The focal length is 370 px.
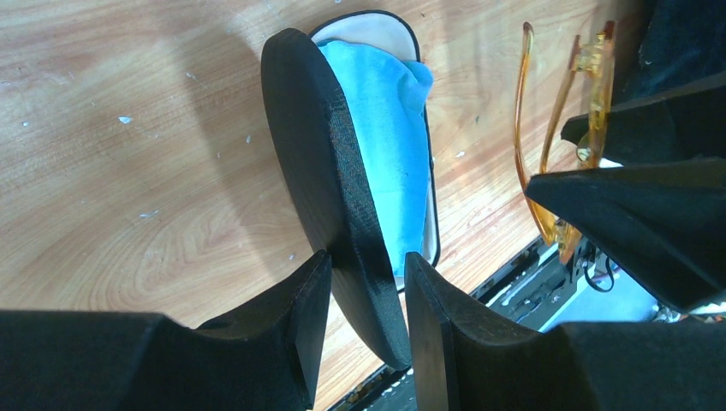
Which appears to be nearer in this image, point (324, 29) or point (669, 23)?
point (324, 29)

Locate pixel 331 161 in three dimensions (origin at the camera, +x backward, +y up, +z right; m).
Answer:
(-0.115, 0.015, -0.012)

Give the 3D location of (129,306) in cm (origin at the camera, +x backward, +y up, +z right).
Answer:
(-16.4, -4.4, -10.8)

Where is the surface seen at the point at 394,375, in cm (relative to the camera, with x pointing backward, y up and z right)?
(-31.8, -14.3, 2.1)

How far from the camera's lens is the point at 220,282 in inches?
7.32

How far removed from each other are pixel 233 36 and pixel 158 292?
11.9cm

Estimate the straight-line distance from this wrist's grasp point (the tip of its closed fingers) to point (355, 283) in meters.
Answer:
0.013

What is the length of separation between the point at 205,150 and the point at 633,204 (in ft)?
0.578

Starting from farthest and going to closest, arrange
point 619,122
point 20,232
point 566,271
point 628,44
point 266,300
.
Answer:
point 566,271
point 628,44
point 619,122
point 20,232
point 266,300

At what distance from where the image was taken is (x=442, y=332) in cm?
7.1

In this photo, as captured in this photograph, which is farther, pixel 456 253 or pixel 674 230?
pixel 456 253

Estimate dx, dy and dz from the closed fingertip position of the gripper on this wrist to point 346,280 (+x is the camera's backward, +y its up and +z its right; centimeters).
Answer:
(-0.1, -1.0, -0.9)

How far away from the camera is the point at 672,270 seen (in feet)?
0.489

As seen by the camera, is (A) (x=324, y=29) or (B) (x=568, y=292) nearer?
(A) (x=324, y=29)

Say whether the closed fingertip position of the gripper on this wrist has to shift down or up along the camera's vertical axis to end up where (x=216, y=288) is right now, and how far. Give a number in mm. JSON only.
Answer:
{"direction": "down", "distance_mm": 21}

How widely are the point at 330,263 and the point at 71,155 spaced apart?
0.337 feet

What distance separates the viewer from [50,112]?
0.412 feet

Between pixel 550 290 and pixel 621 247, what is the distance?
0.972 feet

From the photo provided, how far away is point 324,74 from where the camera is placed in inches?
4.29

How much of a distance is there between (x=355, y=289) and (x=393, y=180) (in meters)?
0.075

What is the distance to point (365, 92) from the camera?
0.590 ft

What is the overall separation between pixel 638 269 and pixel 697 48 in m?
0.216

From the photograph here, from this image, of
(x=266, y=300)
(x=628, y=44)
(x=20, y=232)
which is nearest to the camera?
(x=266, y=300)

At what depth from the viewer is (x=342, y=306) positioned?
17.2 centimetres

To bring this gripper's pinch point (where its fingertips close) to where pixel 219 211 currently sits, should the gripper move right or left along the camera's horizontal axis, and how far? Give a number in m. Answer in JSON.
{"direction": "left", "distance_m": 0.070}

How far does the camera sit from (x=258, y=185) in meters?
0.179

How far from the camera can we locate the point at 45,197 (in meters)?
0.133
